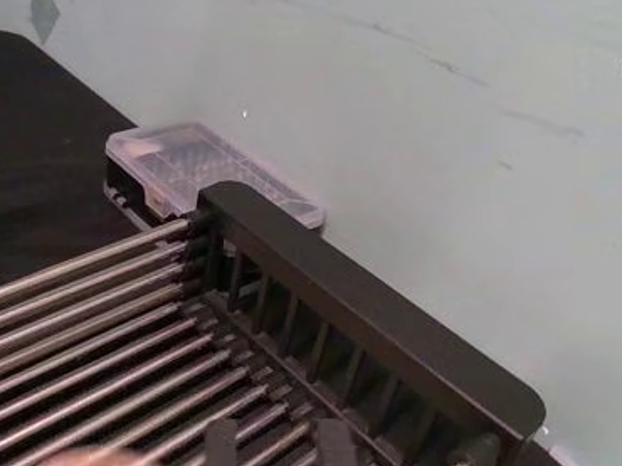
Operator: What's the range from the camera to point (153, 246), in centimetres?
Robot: Approximately 37.5 centimetres.
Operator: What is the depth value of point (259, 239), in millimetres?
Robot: Approximately 356 millimetres.
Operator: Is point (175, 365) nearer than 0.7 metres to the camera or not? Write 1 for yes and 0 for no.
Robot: 1
